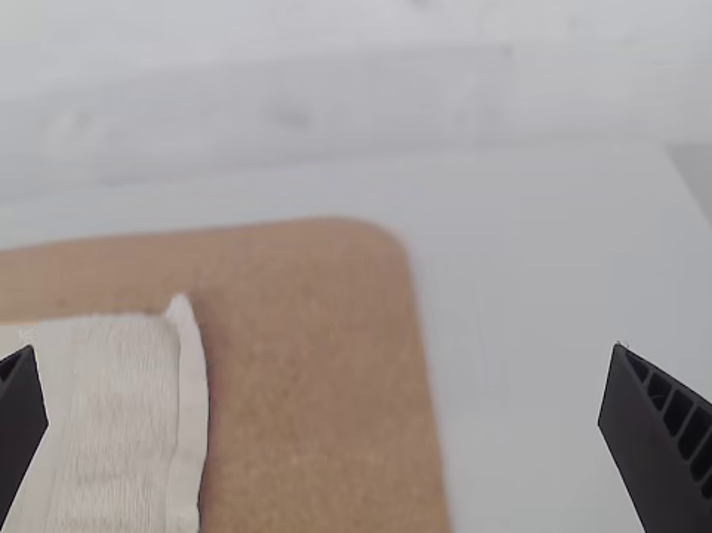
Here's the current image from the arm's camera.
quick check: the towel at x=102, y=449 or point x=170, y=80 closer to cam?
The towel at x=102, y=449, it seems.

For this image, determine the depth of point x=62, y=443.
Maybe 33.6 cm.

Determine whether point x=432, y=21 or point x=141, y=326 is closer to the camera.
Point x=141, y=326.

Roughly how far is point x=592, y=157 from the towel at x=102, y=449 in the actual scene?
Straight line: 32.7 cm.

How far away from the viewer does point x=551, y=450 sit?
32.5 cm.

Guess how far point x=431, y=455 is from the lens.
Approximately 32.7 cm.

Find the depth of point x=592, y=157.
47.7 cm, roughly.

